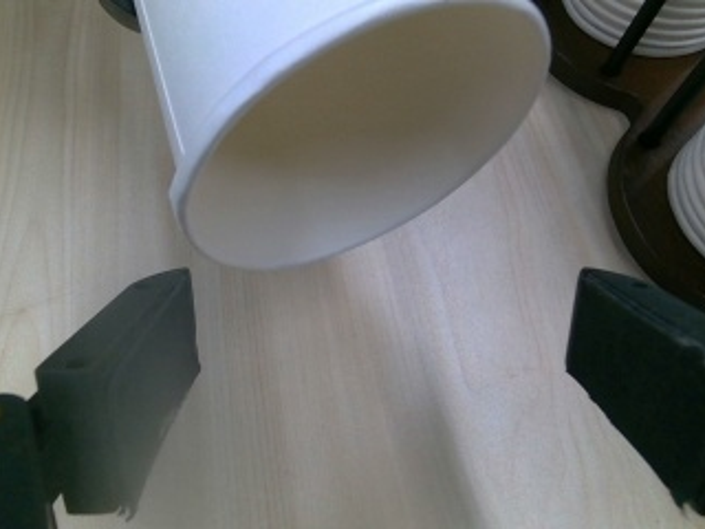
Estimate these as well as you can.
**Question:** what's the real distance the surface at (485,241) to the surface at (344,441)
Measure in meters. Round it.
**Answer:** roughly 0.09 meters

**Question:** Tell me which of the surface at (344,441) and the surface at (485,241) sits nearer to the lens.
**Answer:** the surface at (344,441)

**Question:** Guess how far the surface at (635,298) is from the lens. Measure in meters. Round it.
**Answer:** roughly 0.08 meters

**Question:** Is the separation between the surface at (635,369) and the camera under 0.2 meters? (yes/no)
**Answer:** yes

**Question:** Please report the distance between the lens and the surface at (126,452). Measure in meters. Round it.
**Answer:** roughly 0.06 meters

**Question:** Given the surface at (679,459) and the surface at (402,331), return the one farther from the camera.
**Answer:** the surface at (402,331)

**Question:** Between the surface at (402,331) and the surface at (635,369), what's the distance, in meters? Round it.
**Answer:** roughly 0.10 meters

